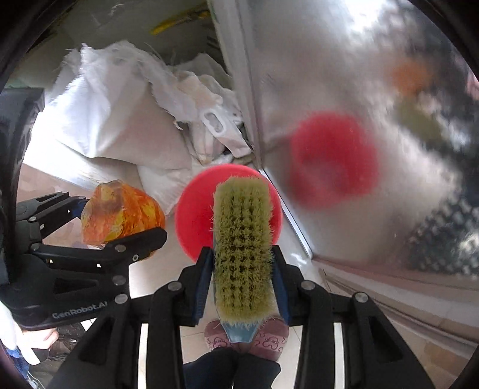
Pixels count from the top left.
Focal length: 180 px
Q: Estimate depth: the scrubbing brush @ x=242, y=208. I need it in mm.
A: Its depth is about 104 mm.
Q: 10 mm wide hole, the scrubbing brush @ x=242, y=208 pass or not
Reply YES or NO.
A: NO
